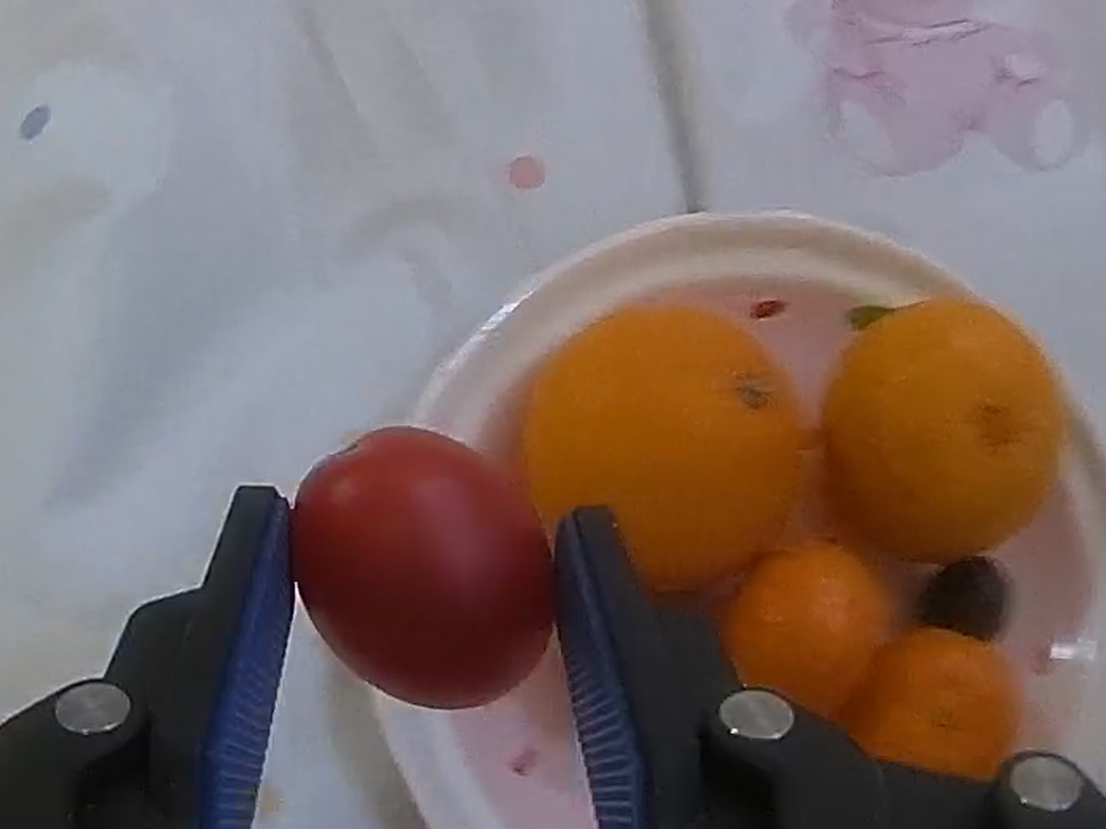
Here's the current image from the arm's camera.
Operator: Does the red tomato @ <424, 589> measure less than 7 cm in width?
Robot: yes
Operator: Which is true of the red tomato @ <424, 589> compared with the dark grape @ <966, 592>: it is farther from the camera, or it is closer to the camera?
Robot: closer
Operator: Is the dark grape @ <966, 592> sitting left or right of the red tomato @ <424, 589> in the photo?
Robot: right
